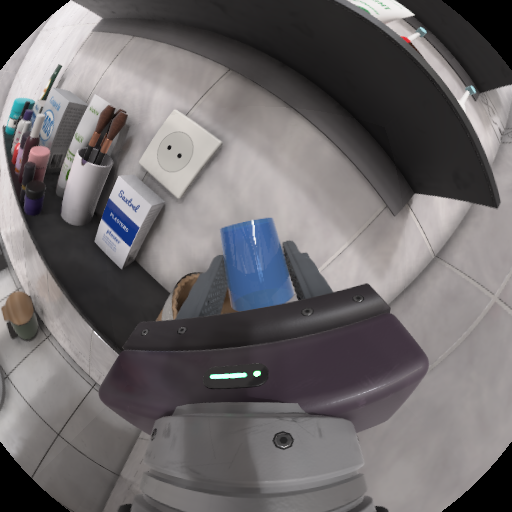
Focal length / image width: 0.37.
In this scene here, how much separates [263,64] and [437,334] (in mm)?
361

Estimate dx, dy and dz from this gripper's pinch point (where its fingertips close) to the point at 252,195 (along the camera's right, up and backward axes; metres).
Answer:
(-0.003, 0.070, -0.017)

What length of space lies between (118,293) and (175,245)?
0.326 ft

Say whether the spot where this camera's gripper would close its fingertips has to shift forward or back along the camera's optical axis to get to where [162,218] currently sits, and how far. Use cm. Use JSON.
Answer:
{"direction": "forward", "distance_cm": 3.8}

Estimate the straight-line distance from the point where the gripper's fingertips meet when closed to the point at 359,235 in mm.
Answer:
127

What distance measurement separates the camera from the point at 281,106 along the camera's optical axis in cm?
16.3

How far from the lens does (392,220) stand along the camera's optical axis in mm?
189

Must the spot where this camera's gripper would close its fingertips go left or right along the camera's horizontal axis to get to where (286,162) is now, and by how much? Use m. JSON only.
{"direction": "right", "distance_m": 0.033}

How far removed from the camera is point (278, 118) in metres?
0.17

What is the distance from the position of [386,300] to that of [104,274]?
15.27 inches

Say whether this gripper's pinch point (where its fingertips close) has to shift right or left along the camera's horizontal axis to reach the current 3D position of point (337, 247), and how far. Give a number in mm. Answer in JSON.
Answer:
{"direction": "right", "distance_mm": 96}

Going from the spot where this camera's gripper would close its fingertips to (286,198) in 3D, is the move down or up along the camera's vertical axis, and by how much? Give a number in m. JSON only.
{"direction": "up", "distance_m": 0.066}

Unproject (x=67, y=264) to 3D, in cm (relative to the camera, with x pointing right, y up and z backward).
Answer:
(-23.0, -1.0, -15.1)

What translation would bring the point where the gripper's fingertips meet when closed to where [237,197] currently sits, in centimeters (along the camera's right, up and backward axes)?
(-2.0, 6.8, -1.9)

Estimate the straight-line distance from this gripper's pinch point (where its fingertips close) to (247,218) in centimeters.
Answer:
5.3

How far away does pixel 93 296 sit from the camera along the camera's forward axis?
0.16 meters

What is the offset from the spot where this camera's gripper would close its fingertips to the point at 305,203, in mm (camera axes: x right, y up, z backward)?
(55, 61, -12)

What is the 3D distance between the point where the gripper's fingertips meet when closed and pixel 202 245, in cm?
8.1

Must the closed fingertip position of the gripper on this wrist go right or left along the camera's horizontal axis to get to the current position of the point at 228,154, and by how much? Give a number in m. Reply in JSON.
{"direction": "left", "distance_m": 0.030}

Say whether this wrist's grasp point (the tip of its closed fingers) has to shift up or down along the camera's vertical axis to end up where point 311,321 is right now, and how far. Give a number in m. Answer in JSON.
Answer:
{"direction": "down", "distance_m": 0.019}
